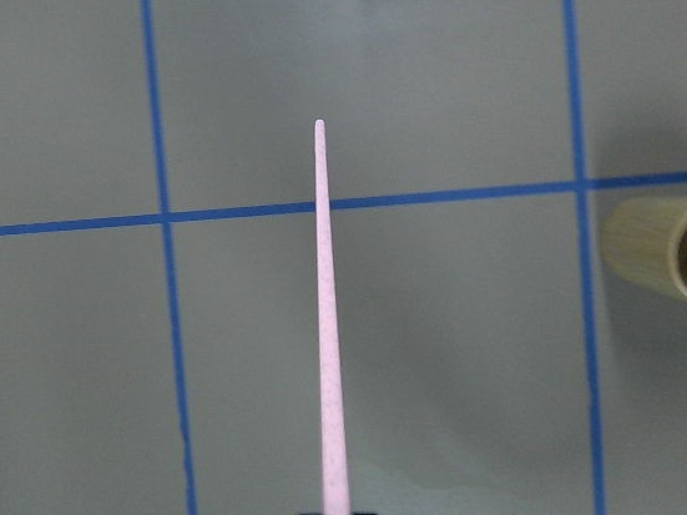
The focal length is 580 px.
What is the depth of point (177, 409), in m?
0.60
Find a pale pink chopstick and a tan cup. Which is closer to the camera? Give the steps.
Pale pink chopstick: pixel (333, 434), depth ≈ 16.5 cm
Tan cup: pixel (643, 246), depth ≈ 47.6 cm
Compare the depths: 16.5 < 47.6
Closer to the camera: pale pink chopstick
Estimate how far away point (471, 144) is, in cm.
54.1
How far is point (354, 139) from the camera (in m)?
0.56
